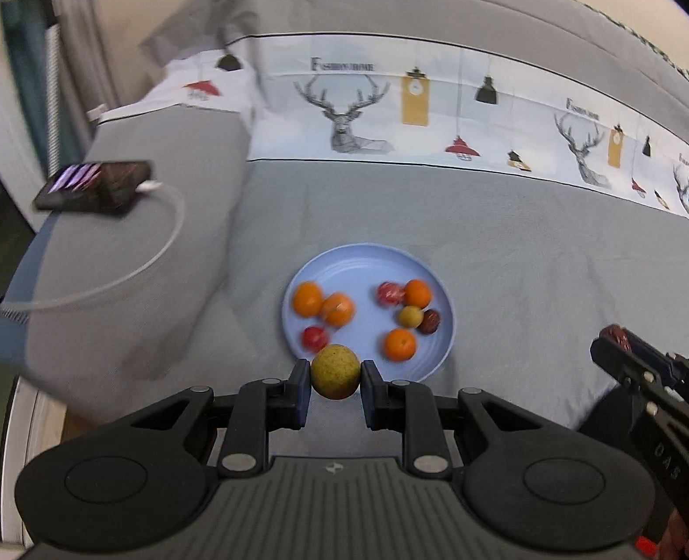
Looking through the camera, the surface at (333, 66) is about 0.568 m away.
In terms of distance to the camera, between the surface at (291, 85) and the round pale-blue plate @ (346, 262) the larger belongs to the surface at (291, 85).
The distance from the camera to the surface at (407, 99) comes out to 0.615 m.
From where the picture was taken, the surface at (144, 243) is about 0.263 m away.
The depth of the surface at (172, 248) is 0.283 m.
